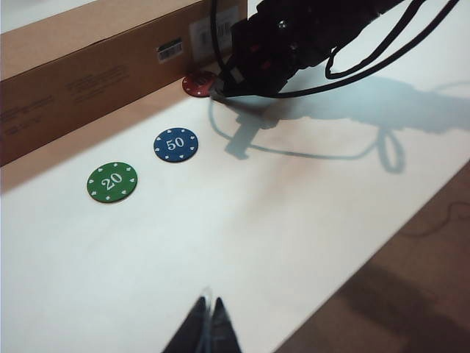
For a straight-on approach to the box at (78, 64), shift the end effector 12.2 centimeters to the left and 2.9 centimeters up.
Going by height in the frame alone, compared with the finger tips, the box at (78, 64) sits higher.
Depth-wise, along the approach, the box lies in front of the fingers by 21.1 centimeters.
